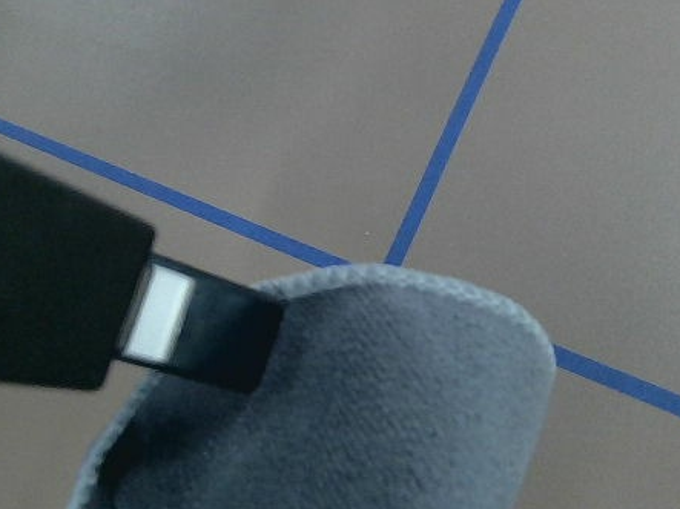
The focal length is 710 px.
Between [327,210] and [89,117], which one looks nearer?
[327,210]

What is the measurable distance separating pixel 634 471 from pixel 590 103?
203 millimetres

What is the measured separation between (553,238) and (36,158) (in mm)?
341

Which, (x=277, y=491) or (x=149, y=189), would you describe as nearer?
(x=277, y=491)

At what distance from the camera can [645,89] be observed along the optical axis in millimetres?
411

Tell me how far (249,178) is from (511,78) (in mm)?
168

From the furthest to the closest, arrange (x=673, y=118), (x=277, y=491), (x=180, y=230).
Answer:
(x=180, y=230)
(x=673, y=118)
(x=277, y=491)

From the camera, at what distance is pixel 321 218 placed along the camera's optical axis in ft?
1.397

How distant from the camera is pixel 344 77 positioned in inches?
17.84

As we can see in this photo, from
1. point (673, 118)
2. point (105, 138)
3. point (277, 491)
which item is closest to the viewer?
point (277, 491)

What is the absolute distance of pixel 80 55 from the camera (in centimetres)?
50.2

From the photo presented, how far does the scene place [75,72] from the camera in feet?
1.634

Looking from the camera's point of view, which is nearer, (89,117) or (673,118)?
(673,118)

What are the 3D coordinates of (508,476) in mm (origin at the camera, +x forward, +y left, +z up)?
(151, -36, -47)

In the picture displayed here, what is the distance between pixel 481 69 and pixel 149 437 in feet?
1.108

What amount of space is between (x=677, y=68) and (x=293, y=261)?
0.241 m

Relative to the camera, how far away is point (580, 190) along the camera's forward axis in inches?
15.75

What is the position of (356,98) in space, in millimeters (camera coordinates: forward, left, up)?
(446, -10, 96)

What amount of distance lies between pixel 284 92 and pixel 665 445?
29.7 centimetres

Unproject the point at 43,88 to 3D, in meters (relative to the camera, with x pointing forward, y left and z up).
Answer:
(0.499, 0.210, 0.118)

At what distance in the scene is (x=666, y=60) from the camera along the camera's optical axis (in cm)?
41.4

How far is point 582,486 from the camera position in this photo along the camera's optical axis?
1.156 ft

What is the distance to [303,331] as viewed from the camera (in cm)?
15.9
